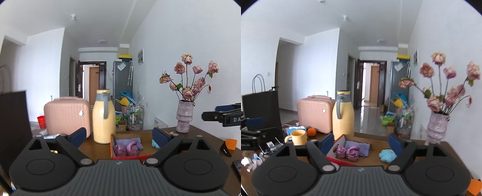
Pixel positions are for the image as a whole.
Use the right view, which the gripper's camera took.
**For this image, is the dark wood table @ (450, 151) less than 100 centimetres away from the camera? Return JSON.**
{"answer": true}

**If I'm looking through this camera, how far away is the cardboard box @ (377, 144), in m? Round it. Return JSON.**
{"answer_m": 0.59}

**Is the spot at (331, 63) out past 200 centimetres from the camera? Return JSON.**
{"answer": true}

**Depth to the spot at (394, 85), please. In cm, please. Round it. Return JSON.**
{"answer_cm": 306}

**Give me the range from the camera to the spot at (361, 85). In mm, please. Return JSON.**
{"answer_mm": 4874}

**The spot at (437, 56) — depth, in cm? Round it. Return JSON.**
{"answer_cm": 39}

